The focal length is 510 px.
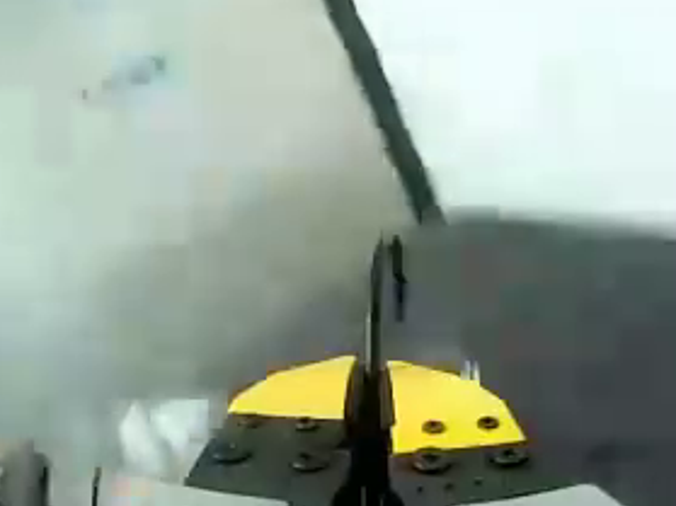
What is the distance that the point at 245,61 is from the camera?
3.112 feet

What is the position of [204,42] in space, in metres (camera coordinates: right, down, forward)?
(-0.264, -0.394, 0.904)

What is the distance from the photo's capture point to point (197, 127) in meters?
0.933

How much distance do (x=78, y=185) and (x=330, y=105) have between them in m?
0.539

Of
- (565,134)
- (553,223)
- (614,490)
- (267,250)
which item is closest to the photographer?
(614,490)

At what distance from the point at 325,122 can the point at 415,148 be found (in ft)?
0.674

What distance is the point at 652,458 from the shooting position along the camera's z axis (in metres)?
0.375

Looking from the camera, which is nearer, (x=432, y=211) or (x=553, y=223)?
(x=553, y=223)

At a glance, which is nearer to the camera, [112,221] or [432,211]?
[112,221]

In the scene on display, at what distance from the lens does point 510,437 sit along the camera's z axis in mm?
80

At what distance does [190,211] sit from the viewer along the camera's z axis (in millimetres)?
955

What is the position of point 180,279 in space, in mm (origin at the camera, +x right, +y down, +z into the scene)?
(-303, 61, 966)

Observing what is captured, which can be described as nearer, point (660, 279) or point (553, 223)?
point (660, 279)

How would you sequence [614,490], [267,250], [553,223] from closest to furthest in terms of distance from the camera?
[614,490], [553,223], [267,250]

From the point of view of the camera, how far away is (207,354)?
101.0 centimetres

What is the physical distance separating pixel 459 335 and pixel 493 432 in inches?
25.11

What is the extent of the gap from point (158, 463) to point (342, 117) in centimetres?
85.3

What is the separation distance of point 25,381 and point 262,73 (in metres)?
0.791

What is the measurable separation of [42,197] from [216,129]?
1.200 ft

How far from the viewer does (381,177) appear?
1.121 metres

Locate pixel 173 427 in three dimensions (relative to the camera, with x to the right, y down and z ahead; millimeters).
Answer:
(-125, 139, 365)

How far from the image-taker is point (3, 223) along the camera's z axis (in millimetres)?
804

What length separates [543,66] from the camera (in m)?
0.672
